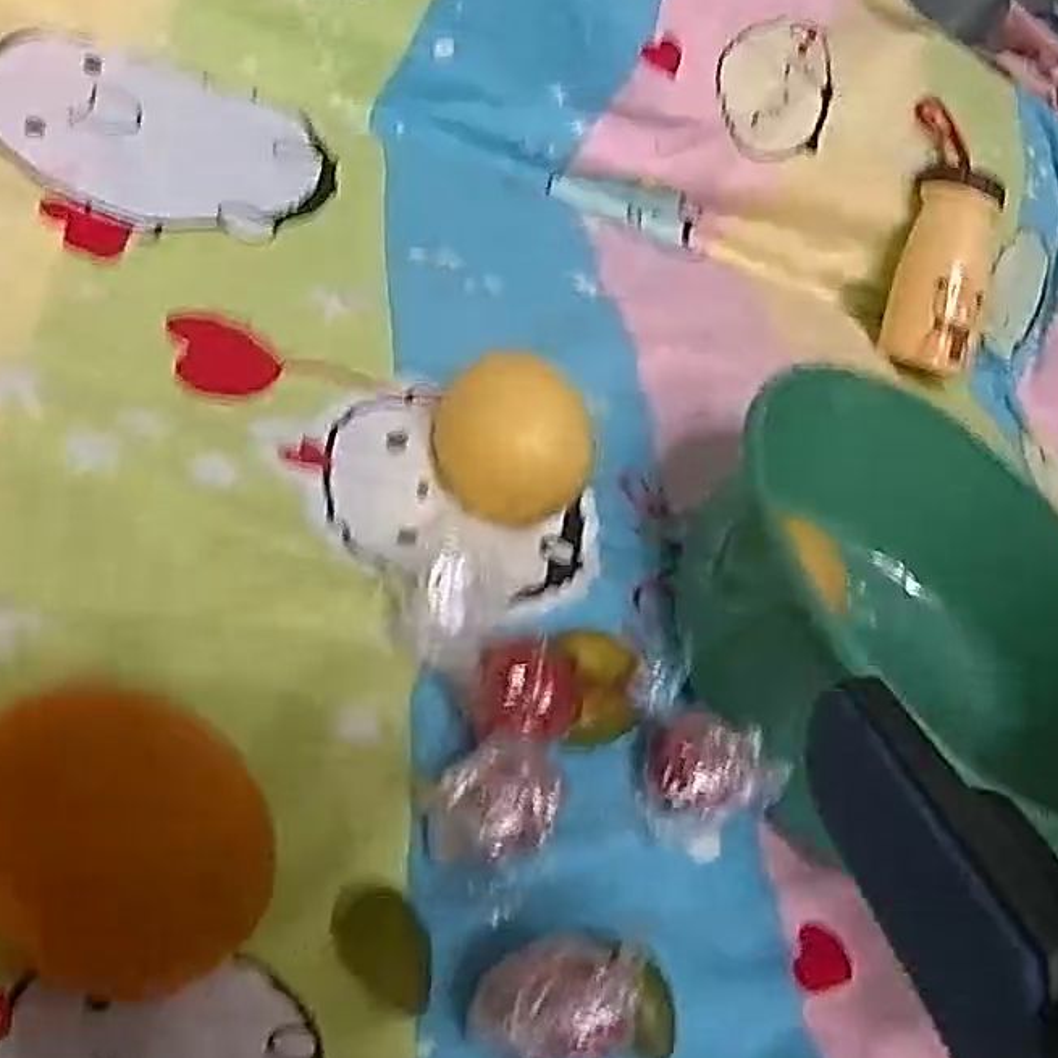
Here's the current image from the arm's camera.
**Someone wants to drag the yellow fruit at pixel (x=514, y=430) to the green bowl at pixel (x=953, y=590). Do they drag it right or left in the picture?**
Right.

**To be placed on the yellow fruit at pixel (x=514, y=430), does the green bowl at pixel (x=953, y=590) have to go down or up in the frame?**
Up.

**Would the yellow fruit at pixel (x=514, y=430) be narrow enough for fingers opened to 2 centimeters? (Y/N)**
N.

